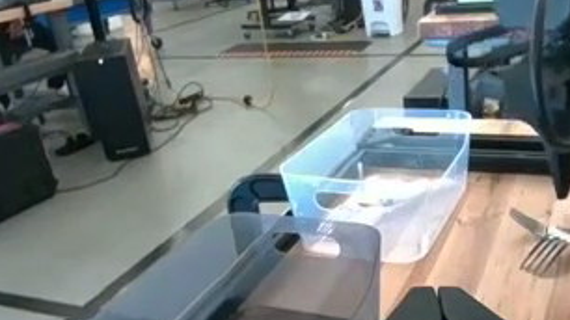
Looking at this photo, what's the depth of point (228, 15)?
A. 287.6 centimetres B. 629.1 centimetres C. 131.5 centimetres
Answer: B
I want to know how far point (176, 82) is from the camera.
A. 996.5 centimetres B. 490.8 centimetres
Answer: B
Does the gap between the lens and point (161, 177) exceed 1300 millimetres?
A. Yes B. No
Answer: A
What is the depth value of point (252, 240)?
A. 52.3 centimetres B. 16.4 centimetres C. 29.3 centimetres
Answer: A
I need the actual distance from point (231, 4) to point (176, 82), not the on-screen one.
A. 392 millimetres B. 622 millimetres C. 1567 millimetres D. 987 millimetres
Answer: C
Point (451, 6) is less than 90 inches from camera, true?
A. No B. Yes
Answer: B
